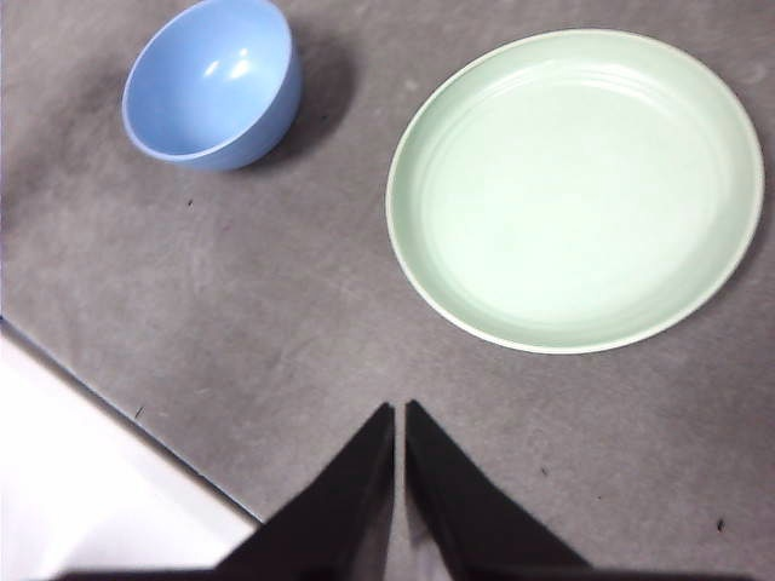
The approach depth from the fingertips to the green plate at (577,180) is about 8.9 inches.
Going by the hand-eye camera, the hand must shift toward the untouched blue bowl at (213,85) up.
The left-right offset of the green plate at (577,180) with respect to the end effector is 4.2 inches to the right.
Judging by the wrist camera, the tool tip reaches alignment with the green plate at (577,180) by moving up.
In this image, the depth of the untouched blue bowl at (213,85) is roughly 16.9 inches.
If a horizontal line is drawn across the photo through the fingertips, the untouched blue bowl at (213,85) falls above it.
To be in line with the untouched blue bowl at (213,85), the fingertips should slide 5.7 inches to the left.
